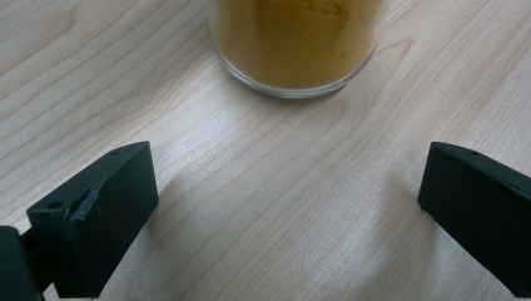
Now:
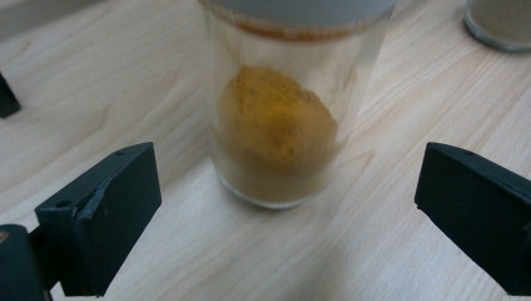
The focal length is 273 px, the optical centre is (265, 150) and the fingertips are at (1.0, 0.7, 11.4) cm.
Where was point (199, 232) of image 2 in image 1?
[206, 138]
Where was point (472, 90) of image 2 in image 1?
out of view
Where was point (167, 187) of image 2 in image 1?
[158, 91]
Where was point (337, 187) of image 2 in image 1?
[372, 79]
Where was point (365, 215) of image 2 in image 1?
[409, 107]
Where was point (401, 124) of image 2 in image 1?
[443, 8]
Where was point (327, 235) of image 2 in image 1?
[365, 131]
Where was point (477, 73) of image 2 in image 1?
out of view
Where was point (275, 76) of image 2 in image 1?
out of view
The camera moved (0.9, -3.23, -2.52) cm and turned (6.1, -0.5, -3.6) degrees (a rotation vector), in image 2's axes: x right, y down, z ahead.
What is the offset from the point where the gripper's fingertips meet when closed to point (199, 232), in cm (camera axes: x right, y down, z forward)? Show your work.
Same point in image 1: (206, 138)
Lens distortion: small
Corrected for the turn = (206, 138) rotated by (-6.1, 0.5, 3.6) degrees = (208, 163)
Disparity in y = 163 − 232 = -69 px
Pixels from centre = 163 − 150 = 13 px
Depth = (focal length × move down − pixels from centre × move ahead) ÷ disparity = (273 × (-3.23) − 13 × (-2.52)) ÷ (-69) = (-881.79 − (-32.76)) ÷ (-69) = -849.03 ÷ (-69) = 12.3 cm
Right of the camera = (x − centre x) × depth ÷ focal length = (199 − 265) × 12.3 ÷ 273 = -3.0 cm
Down from the camera = (y − centre y) × depth ÷ focal length = (232 − 150) × 12.3 ÷ 273 = 3.7 cm
Offset = (right, down, depth) − fingertips = (-3.0, 3.7, 12.3) − (1.0, 0.7, 11.4) = (-4.0, 3.0, 0.9) cm
Between the fingers? no
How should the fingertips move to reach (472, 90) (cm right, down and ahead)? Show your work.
Same point in image 1: out of view, so can't triangulate
Estimated depth ≈ 17.0 cm
Right of the camera ≈ 13.1 cm
Down from the camera ≈ -3.8 cm
Offset = (right, down, depth) − fingertips = (13.1, -3.8, 17.0) − (1.0, 0.7, 11.4) = (12.1, -4.5, 5.6) cm
Between the fingers? no
